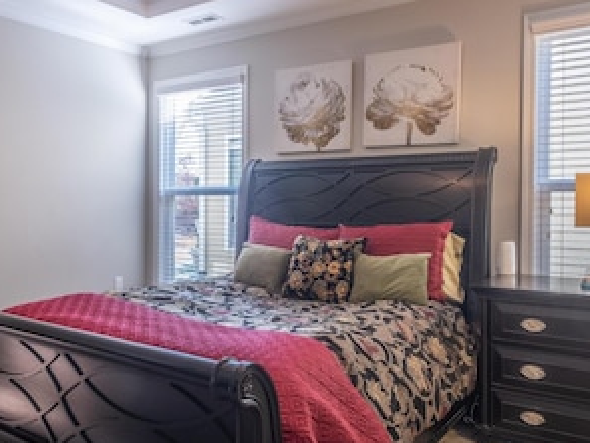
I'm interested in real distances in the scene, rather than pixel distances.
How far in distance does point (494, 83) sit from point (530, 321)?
153cm

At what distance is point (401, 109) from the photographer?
155 inches

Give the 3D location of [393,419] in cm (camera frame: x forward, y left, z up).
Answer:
(224, -36, -77)

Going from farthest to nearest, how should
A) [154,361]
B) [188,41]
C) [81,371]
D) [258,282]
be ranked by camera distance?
[188,41]
[258,282]
[81,371]
[154,361]

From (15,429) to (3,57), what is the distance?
9.33ft

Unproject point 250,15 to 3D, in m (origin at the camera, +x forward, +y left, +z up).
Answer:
(4.26, 0.36, 1.57)

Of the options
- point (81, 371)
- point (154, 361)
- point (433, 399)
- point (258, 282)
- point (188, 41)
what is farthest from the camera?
point (188, 41)

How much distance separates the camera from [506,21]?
362 centimetres

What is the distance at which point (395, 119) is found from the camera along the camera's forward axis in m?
3.96

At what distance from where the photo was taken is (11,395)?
2.13m

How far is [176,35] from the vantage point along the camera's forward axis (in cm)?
470

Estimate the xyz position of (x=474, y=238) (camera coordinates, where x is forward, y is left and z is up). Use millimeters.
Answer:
(3509, -1034, -102)

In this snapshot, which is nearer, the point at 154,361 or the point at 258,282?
the point at 154,361

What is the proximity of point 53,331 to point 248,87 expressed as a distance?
3141 mm

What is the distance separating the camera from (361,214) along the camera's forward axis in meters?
3.90

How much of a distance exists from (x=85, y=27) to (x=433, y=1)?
264 cm

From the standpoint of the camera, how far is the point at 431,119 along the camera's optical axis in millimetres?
3827

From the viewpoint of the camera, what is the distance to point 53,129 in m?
4.22

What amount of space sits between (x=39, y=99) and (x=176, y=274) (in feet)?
6.33

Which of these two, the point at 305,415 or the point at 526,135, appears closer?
the point at 305,415

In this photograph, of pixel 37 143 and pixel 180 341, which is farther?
pixel 37 143

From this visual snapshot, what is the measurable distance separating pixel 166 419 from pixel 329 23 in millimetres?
3354

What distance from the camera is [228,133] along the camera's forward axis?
15.5 feet
